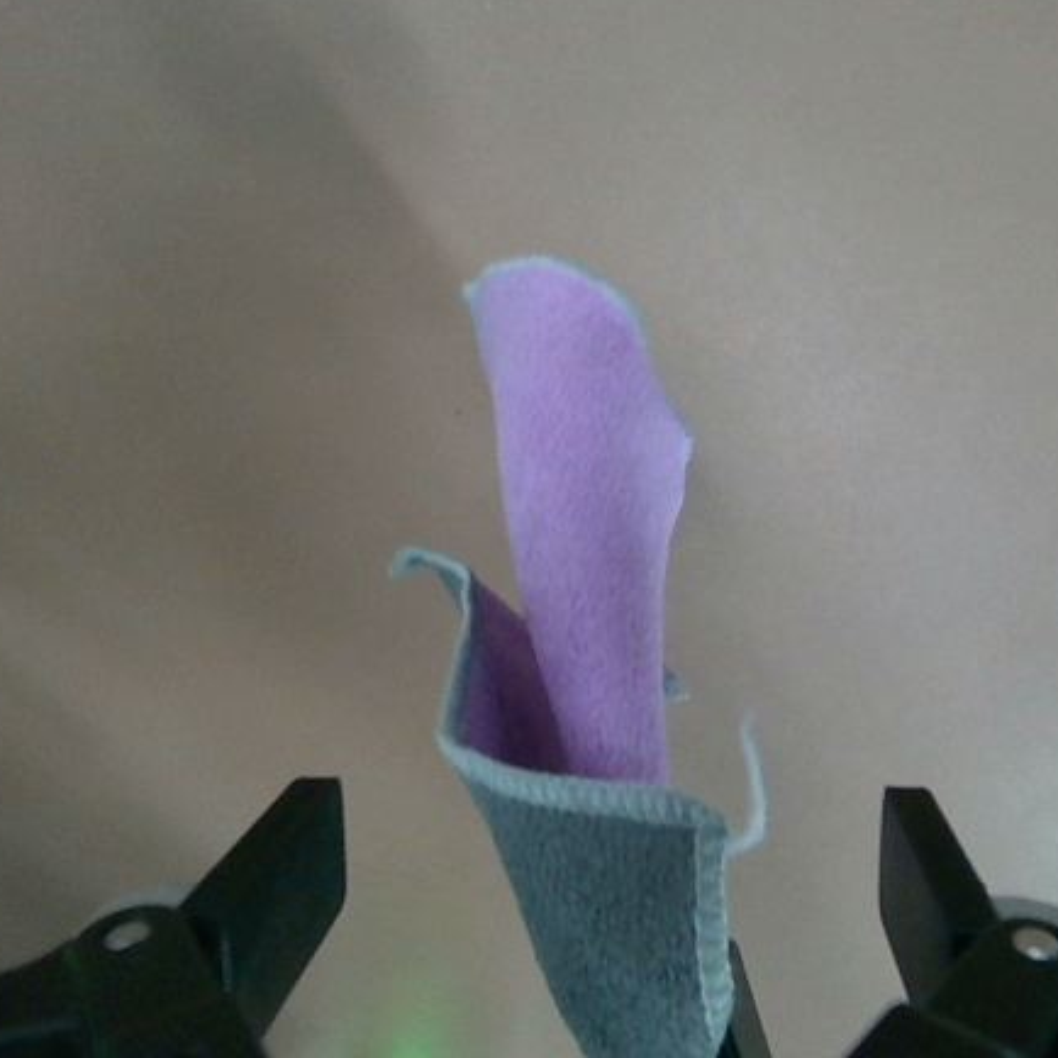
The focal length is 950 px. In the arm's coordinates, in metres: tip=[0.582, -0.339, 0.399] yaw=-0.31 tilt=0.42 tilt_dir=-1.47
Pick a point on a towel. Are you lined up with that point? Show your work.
Towel: at (588, 617)
Spot straight below the gripper: (613, 840)
Error right in the picture ≈ 0.002 m
Error up in the picture ≈ 0.014 m
Picture right, in the arm's axes = (cos(yaw), sin(yaw)) = (cos(-0.31), sin(-0.31)) = (0.952, -0.305)
Picture up, in the arm's axes = (-sin(yaw), cos(yaw)) = (0.305, 0.952)
Move = error right * picture right + error up * picture up = 0.002 * (0.952, -0.305) + 0.014 * (0.305, 0.952) = (0.006, 0.013) m
Target = tip + move = (0.582, -0.339) + (0.006, 0.013) = (0.588, -0.326) m
Length of the move = sqrt(0.006^2 + 0.013^2) = 0.014 m
Lined up (within 0.02 m)? 0.014 < 0.02, so yes
